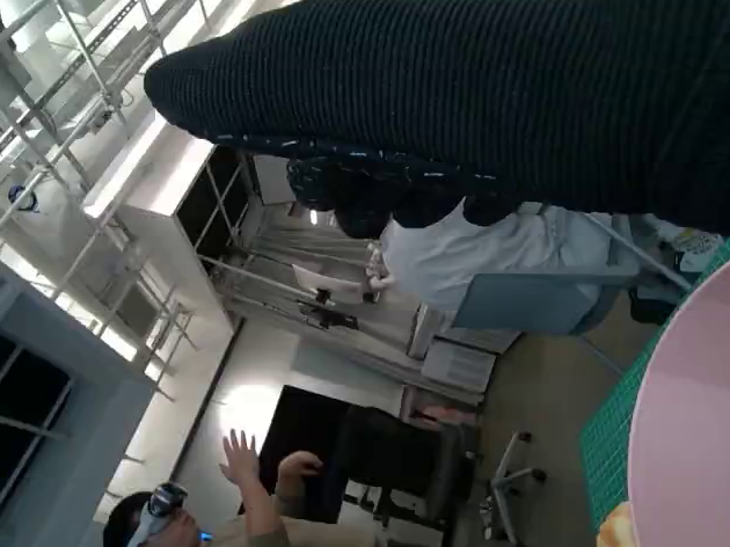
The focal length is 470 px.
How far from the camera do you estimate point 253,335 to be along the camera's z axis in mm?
4760

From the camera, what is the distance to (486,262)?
1.24 metres

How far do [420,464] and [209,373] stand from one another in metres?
2.46

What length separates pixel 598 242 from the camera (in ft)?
3.85

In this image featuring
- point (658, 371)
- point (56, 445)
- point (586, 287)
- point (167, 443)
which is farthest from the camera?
point (167, 443)

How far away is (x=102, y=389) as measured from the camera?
10.145ft

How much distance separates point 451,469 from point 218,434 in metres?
2.56

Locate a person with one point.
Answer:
[261, 512]

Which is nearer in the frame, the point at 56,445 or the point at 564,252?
the point at 564,252

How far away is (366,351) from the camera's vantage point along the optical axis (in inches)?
176.25

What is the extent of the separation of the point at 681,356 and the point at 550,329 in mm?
1142

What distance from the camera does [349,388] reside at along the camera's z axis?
4565 millimetres

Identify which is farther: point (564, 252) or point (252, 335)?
point (252, 335)

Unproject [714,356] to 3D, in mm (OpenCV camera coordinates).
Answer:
(202, 48, 270)

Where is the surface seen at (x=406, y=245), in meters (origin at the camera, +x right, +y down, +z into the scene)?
(0.115, -0.079, 1.304)

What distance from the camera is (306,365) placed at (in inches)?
182.86

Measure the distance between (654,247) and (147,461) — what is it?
13.923 ft

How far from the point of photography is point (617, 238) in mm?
1153
